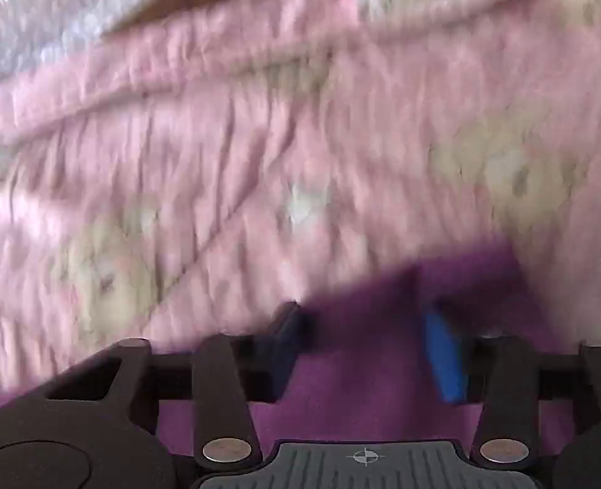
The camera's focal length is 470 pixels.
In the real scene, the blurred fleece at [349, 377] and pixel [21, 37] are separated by 21.2 cm, point to point.
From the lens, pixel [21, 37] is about 18.7 cm away.
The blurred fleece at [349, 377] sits 14.3 cm from the camera.
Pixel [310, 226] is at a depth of 18.3 cm.
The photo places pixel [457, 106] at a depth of 19.6 cm.
